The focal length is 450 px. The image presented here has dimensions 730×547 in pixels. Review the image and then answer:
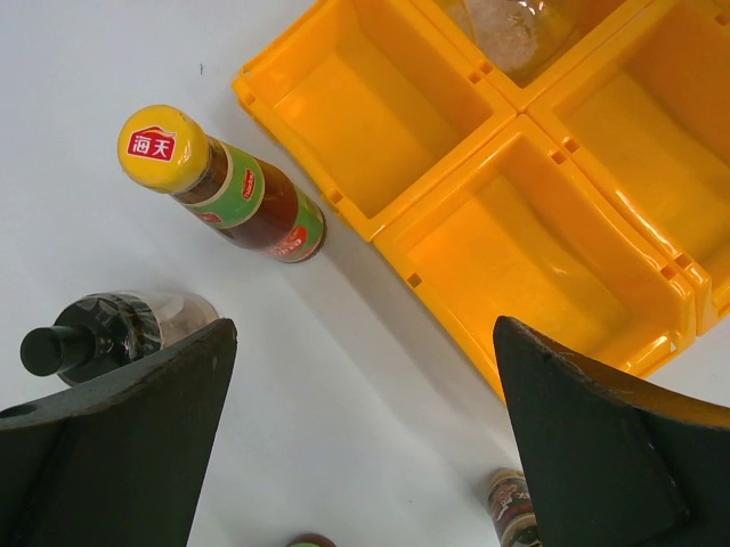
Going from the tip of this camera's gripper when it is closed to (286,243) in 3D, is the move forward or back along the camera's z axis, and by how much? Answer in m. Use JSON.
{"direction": "forward", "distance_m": 0.133}

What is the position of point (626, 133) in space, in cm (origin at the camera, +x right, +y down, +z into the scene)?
(19.2, -10.7, 32.8)

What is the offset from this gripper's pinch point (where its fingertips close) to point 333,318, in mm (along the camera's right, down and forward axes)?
(-26, 15, 198)

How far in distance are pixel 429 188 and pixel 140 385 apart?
0.210m

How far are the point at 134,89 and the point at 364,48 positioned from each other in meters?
0.205

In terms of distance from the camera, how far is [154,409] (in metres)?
0.094

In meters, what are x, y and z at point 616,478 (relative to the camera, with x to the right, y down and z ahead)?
(0.043, 0.035, 0.077)

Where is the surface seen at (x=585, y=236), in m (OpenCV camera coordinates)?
(0.142, -0.027, 0.290)

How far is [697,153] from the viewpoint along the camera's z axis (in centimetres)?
32.1

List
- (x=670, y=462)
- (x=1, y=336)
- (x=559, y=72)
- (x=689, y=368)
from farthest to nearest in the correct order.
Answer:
(x=1, y=336)
(x=689, y=368)
(x=559, y=72)
(x=670, y=462)

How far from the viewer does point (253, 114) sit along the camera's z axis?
11.64 inches

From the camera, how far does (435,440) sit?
331mm

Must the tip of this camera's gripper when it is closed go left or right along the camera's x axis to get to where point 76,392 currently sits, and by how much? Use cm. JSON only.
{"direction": "left", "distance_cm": 5.6}

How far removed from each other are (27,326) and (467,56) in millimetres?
413

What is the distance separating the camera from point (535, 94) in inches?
10.33

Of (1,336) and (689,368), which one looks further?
(1,336)

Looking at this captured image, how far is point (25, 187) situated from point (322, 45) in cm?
29.2

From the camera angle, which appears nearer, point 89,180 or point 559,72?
point 559,72

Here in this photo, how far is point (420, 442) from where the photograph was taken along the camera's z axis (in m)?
0.332

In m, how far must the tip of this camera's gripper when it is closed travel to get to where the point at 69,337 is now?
0.174

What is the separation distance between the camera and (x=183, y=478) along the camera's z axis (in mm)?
107

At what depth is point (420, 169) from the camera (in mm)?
346

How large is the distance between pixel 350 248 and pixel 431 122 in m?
0.117

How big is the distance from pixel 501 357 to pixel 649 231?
16.4cm

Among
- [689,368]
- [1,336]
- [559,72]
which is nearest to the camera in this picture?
[559,72]

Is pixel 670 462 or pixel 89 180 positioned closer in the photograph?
pixel 670 462

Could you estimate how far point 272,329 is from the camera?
0.353 metres
